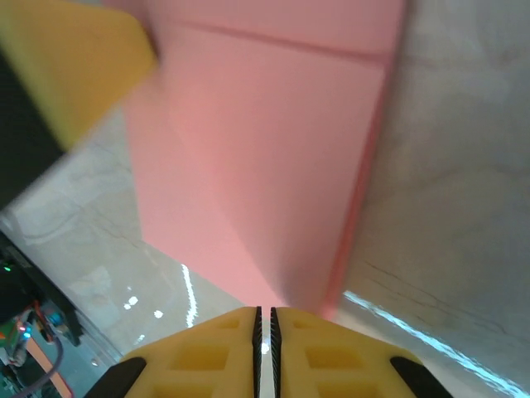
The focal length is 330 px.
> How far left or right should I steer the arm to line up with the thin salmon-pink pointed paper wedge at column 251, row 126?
Left 4 millimeters
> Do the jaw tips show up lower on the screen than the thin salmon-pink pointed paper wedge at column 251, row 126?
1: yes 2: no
1: yes
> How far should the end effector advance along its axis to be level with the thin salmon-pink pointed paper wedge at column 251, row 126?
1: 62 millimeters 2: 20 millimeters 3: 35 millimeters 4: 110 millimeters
2: 20 millimeters
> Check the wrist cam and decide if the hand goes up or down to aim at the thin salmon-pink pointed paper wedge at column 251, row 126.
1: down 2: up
2: up
